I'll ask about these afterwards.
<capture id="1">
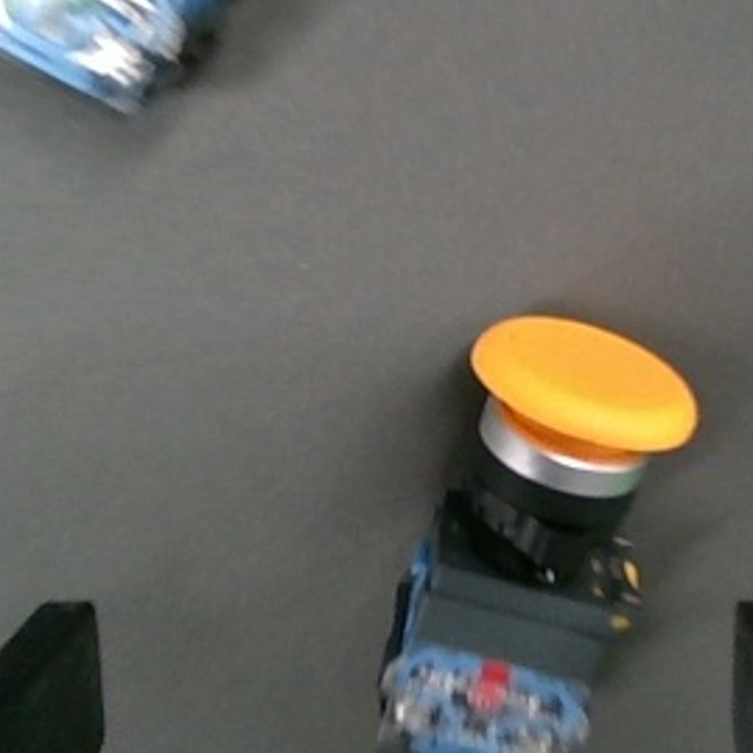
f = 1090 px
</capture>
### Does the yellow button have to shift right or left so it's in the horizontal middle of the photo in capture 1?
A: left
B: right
A

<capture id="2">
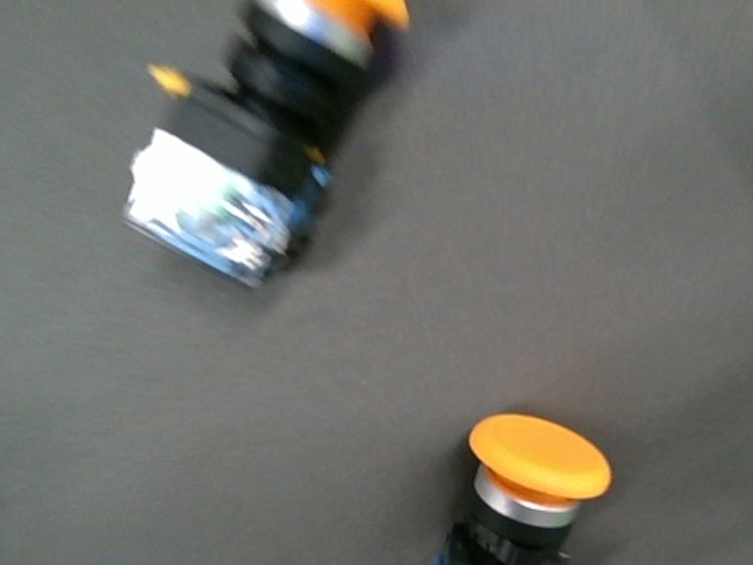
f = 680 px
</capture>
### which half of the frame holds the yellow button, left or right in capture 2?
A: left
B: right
B

